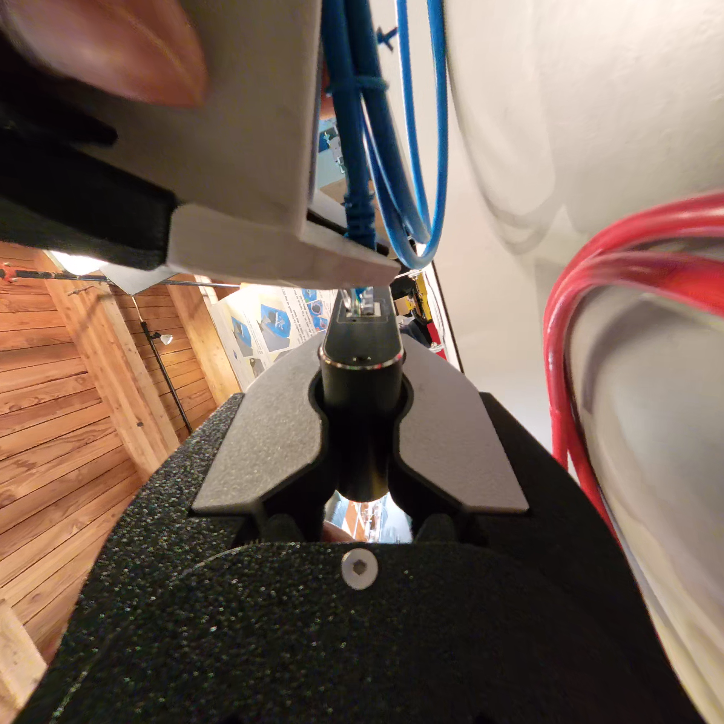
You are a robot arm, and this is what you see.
Q1. Estimate depth: the spot at (x=419, y=683). No need to be exact.
A1. 4 cm

Q2. How far is the spot at (x=131, y=36) from where the picture was taken? No need to be exact.
A2. 4 cm

Q3. Is the spot at (x=527, y=356) less than 34 cm away from where the picture was taken? Answer yes or no.
A3. Yes

